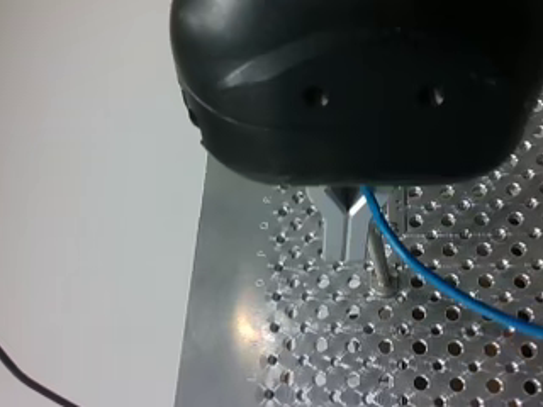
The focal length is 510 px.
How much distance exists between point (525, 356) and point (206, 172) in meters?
0.25

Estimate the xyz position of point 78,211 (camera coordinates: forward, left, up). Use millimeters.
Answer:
(411, 149, -6)

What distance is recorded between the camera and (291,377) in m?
0.32

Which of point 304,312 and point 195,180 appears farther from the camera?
point 195,180

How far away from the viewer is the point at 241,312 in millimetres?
341

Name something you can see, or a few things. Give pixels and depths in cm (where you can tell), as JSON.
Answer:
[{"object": "thin post", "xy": [379, 263], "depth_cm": 29.4}, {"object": "blue cable", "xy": [464, 301]}]

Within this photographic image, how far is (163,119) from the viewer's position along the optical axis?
1.394ft

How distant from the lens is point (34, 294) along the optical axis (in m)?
0.39

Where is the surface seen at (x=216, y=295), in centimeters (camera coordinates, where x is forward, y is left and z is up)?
(35.0, 3.7, -6.3)

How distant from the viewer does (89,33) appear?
1.611 ft

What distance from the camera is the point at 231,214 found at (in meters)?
0.37

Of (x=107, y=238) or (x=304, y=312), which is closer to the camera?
(x=304, y=312)

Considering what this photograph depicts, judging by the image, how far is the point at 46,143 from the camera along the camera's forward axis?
447mm

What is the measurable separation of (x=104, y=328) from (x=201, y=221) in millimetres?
99

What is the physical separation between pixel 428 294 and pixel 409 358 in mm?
41

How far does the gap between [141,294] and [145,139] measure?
0.13m

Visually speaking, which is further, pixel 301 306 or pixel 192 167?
pixel 192 167

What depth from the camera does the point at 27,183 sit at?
43.4cm
